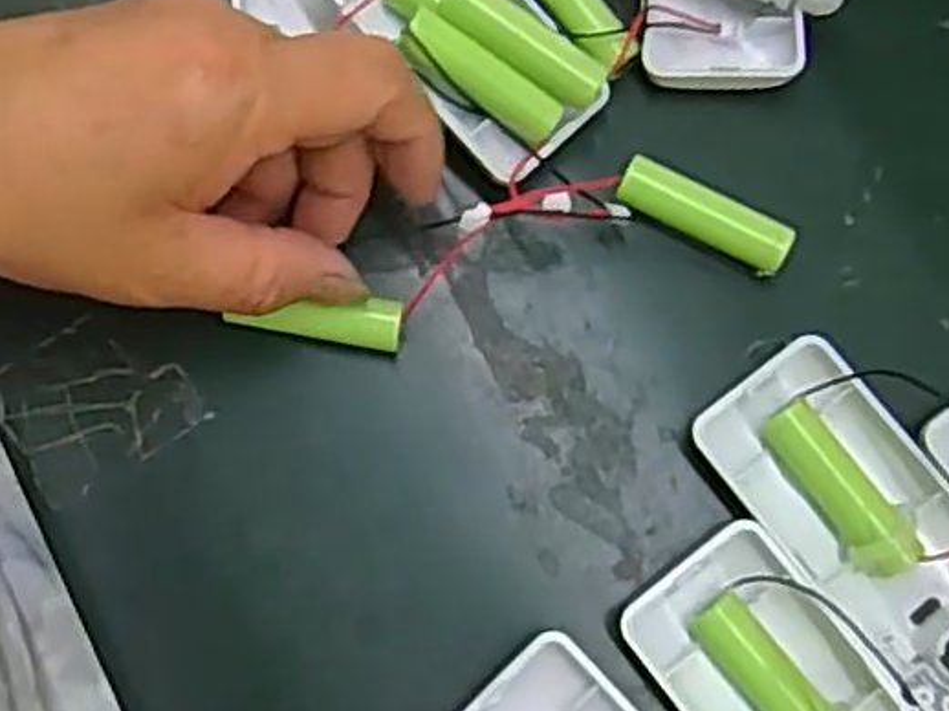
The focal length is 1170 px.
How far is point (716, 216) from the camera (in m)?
0.32
